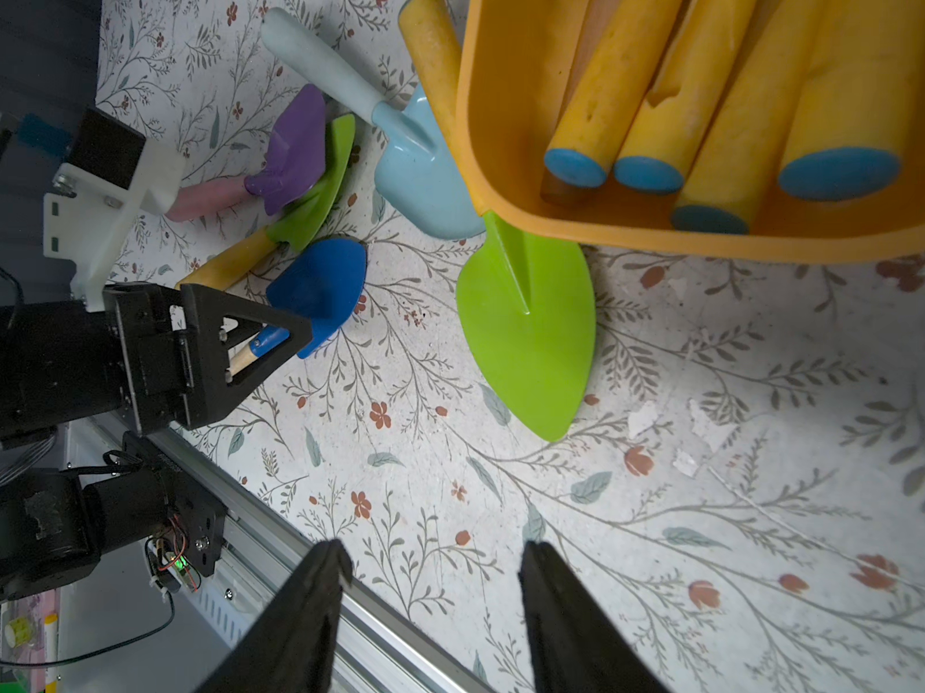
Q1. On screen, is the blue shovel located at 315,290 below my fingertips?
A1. no

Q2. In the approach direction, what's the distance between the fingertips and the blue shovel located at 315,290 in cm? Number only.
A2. 21.1

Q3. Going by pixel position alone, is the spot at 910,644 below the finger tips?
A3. yes

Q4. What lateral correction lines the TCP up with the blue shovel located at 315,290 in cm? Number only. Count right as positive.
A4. -9.1

